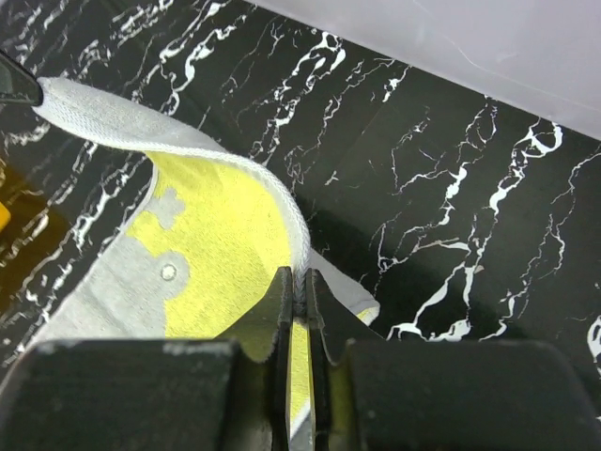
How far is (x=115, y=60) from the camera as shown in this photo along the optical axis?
1.456 feet

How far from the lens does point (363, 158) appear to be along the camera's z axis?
12.85 inches

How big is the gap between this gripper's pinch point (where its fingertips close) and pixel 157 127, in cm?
12.7

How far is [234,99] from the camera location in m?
0.381

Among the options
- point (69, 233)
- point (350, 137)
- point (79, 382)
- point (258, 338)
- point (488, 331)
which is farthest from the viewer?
point (69, 233)

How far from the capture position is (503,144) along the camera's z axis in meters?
0.300

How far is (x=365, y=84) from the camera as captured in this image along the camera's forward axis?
34.7 centimetres

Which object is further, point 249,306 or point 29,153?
point 29,153

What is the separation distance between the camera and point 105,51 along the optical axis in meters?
0.453

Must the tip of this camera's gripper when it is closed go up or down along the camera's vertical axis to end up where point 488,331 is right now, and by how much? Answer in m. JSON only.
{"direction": "down", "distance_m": 0.054}

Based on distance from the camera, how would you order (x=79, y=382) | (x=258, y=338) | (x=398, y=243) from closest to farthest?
(x=79, y=382)
(x=258, y=338)
(x=398, y=243)

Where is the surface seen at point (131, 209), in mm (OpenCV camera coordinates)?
(-176, -21, 374)

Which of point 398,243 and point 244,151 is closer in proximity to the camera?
point 398,243

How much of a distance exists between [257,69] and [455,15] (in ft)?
0.650

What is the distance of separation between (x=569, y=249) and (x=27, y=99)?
371 mm

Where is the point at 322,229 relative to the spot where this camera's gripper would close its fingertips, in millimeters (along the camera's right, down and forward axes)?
(17, -19, 168)

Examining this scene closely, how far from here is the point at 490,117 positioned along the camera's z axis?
12.15 inches

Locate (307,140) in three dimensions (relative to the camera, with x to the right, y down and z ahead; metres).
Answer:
(0.003, -0.084, 0.346)

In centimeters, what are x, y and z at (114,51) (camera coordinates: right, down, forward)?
(-23.5, -22.0, 45.0)

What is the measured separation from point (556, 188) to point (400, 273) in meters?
0.136

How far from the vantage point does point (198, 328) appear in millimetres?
318

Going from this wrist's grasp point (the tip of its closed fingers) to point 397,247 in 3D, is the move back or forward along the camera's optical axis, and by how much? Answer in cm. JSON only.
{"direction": "forward", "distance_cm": 14.8}

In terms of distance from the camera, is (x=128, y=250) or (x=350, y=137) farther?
(x=128, y=250)

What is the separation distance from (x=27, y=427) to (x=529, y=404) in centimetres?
4.2

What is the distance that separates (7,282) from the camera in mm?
387

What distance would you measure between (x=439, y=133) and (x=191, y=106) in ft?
0.838

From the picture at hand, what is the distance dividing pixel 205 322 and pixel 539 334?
0.259 m
